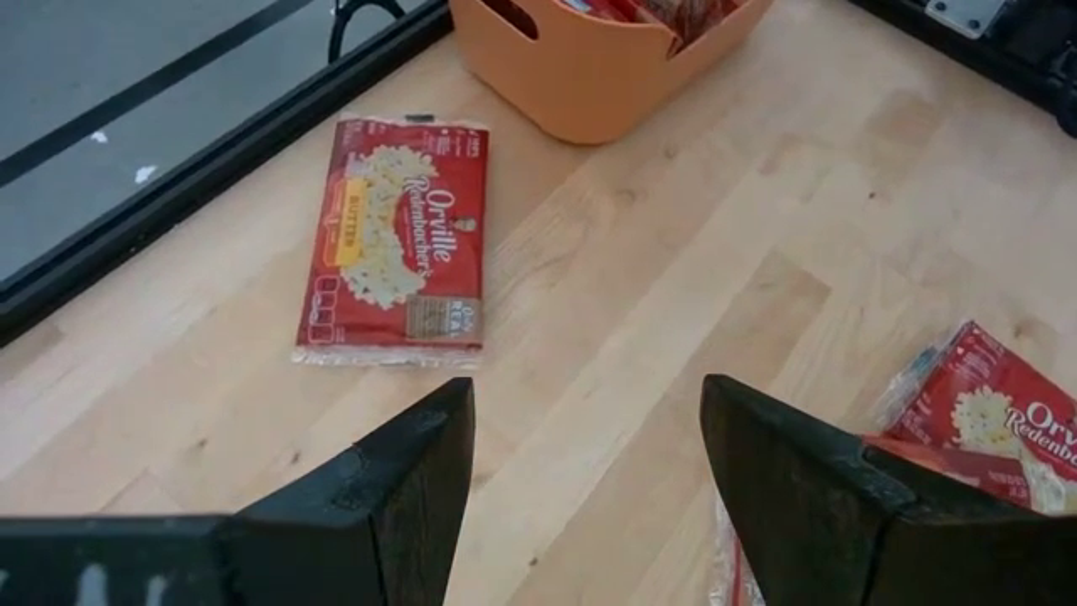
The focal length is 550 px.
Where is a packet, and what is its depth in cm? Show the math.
Location: (394, 285)
Edge pixels: (314, 238), (482, 244)
Span in pixels = √((482 − 314)² + (244 − 238)²) = 168 px
Actual span ≈ 10.2 cm
Depth = focal length × actual span / span in pixels = 550 × 10.2 / 168 = 33.4 cm
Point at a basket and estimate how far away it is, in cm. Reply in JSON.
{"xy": [584, 69], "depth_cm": 32.4}
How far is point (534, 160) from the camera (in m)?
0.385
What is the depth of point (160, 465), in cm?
28.3
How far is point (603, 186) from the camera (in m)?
0.381
